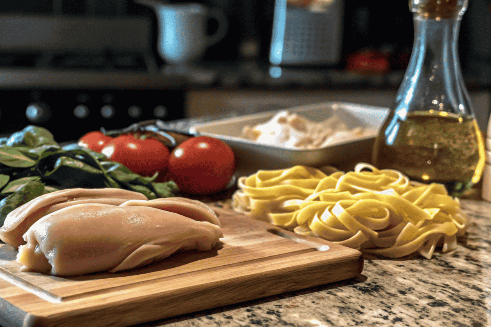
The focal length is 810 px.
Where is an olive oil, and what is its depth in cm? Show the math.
Position in the image: (432, 149)
Endpoints: (376, 139), (483, 157)
Span in pixels = sqrt((483 - 376)^2 + (157 - 139)^2) = 109 px
Physical span: about 11.5 cm
Depth = focal length * physical span / span in pixels = 810 * 11.5 / 109 = 85.5 cm
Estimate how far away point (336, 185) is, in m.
0.812
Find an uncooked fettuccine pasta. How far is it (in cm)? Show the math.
Position in the image: (356, 208)
Endpoints: (238, 191), (466, 226)
Span in pixels = sqrt((466 - 238)^2 + (226 - 191)^2) = 231 px
Physical span: about 22.0 cm
Depth = focal length * physical span / span in pixels = 810 * 22.0 / 231 = 77.1 cm
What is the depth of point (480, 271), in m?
0.717
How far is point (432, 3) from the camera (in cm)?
83.1
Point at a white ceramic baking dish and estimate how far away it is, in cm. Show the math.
Position in the image: (291, 156)
Endpoints: (191, 131), (380, 127)
Span in pixels = sqrt((380 - 191)^2 + (131 - 127)^2) = 189 px
Physical span: about 21.7 cm
Depth = focal length * physical span / span in pixels = 810 * 21.7 / 189 = 93.0 cm
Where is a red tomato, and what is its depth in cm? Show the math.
Position in the image: (138, 154)
Endpoints: (104, 146), (167, 160)
Span in pixels = sqrt((167 - 104)^2 + (160 - 146)^2) = 65 px
Physical span: about 7.1 cm
Depth = focal length * physical span / span in pixels = 810 * 7.1 / 65 = 88.5 cm
